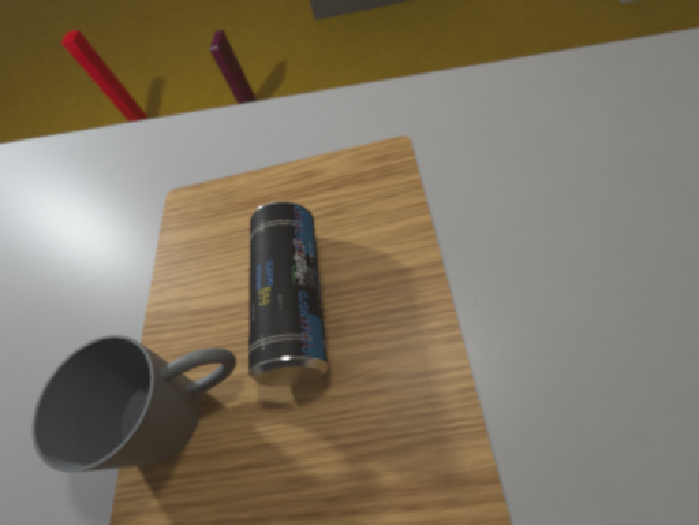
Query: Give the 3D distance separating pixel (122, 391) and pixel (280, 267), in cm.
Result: 15.6
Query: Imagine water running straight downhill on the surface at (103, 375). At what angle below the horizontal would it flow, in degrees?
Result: 83
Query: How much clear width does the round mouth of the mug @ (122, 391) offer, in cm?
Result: 7.6
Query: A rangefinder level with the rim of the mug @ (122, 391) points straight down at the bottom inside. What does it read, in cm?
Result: 6.6
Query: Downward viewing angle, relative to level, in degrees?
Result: 58
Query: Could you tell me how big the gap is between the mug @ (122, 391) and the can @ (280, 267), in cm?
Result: 0.9
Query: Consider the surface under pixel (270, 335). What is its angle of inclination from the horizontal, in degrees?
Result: 5
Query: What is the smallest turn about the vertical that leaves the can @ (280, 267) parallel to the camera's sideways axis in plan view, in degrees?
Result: 83
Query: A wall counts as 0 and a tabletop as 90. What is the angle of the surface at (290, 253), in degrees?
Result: 62
